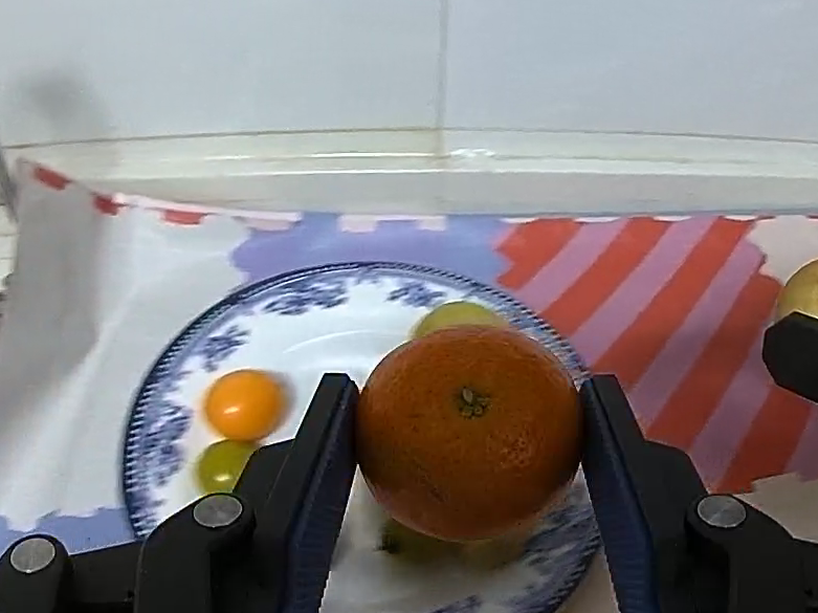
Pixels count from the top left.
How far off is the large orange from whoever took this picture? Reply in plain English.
Somewhere near 4.0 inches.

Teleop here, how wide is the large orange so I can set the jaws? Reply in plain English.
About 1.5 inches across.

